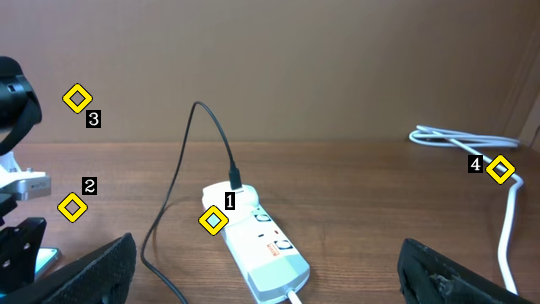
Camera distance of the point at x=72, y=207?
Around 424 mm
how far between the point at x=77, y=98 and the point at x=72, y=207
Around 312 mm
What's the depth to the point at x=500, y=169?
Around 496 mm
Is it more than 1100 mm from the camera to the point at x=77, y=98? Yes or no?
No
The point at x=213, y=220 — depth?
Around 333 mm
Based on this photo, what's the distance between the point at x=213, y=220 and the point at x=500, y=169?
Around 521 mm
